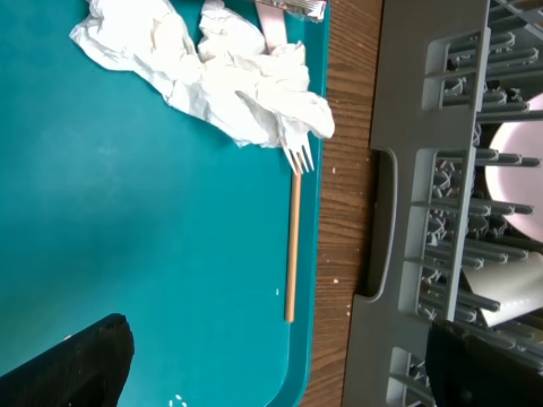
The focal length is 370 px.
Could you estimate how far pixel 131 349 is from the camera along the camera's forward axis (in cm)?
10.0

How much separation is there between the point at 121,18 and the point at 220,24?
69 millimetres

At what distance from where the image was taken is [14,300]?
0.712 feet

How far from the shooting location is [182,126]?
0.854 feet

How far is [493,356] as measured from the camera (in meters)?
0.070

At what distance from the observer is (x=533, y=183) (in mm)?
423

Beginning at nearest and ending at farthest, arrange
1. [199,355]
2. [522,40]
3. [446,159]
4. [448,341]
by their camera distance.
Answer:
[448,341], [199,355], [446,159], [522,40]

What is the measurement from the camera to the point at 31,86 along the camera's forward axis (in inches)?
8.26

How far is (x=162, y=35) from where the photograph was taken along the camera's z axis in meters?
0.224

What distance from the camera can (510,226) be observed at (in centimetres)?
45.9

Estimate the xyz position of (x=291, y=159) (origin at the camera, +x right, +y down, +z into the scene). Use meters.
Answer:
(0.016, -0.036, 0.303)

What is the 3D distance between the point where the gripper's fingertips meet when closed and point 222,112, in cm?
17.7

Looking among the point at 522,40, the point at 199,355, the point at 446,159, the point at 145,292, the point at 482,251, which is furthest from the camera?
the point at 522,40

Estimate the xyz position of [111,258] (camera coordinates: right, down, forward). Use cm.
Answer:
(-10.6, 3.6, 24.5)

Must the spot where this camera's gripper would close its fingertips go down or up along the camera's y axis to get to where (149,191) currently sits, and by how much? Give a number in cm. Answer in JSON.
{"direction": "up", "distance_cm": 4.2}

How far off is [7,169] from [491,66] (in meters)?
0.449

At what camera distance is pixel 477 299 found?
39.1 cm

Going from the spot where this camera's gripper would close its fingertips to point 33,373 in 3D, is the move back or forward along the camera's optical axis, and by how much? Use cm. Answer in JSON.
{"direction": "back", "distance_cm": 3.2}

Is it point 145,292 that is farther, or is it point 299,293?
point 299,293

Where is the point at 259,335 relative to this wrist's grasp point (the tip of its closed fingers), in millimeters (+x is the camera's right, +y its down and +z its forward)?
(-12, 81, 226)

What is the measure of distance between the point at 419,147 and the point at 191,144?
202 mm

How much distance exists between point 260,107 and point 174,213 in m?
0.097

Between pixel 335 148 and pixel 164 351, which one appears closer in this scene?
pixel 164 351

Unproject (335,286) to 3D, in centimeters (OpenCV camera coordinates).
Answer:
(6.5, 8.4, 37.1)

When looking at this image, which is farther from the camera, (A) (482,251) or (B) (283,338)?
(A) (482,251)

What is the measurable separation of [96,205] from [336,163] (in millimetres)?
212

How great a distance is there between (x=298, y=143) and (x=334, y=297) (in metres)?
0.169
